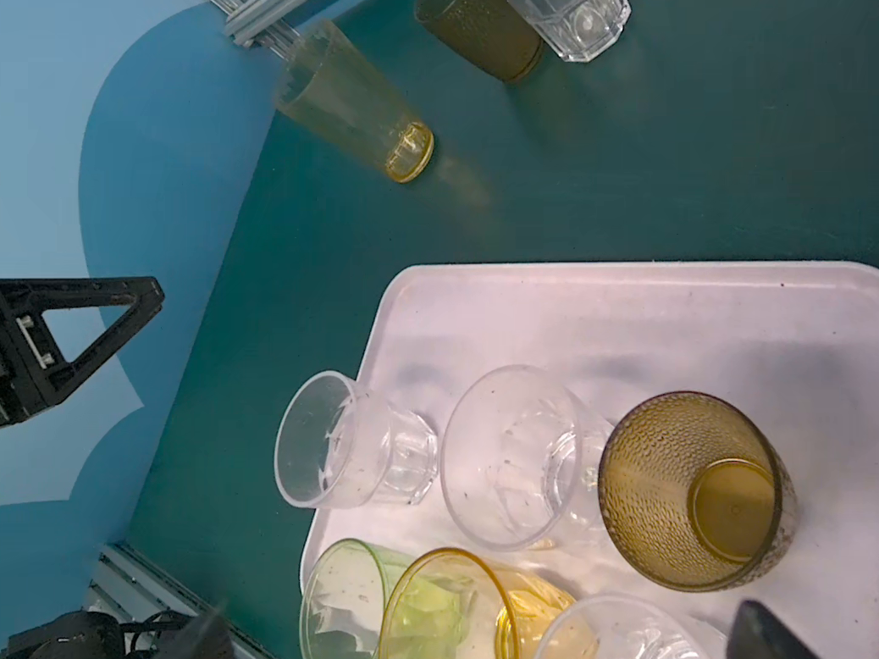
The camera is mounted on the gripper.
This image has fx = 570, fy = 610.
If the green tumbler were pushed farther away from the gripper in the camera view, which side of the gripper would it end up on, right or left? Left.
To push the green tumbler away from the gripper, which side of it should your hand go on, right or left, as seen from the camera? Right.
